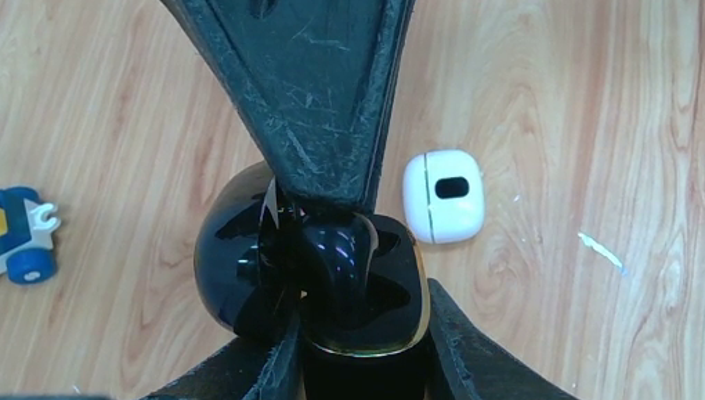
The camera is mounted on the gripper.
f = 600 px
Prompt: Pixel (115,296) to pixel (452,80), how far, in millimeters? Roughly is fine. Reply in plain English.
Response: Straight line: 255mm.

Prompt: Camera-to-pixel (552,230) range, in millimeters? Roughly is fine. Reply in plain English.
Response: Approximately 333mm.

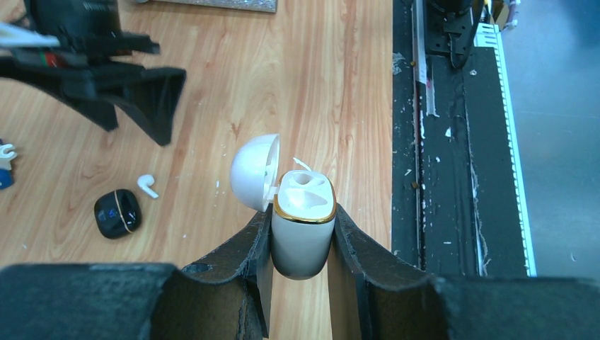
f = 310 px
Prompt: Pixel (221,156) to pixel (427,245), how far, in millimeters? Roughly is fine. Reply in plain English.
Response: Straight line: 269mm.

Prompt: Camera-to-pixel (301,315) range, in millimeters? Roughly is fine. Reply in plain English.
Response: Approximately 325mm.

